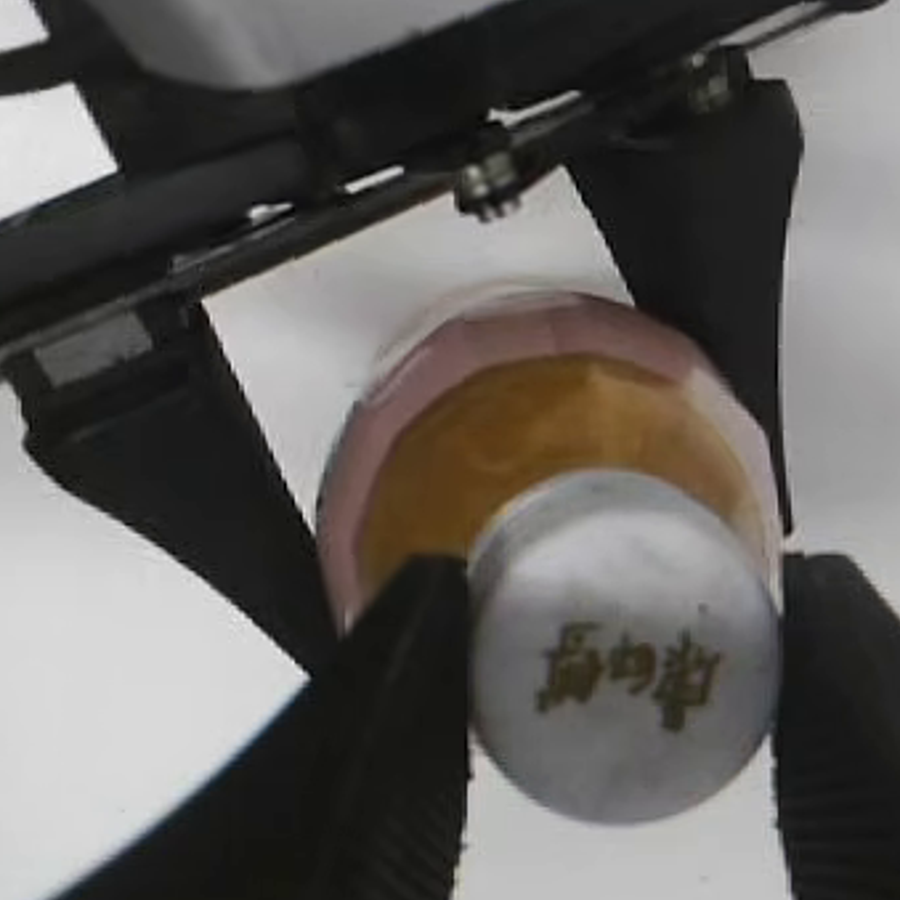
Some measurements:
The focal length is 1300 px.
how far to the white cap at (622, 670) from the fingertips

0.010 m

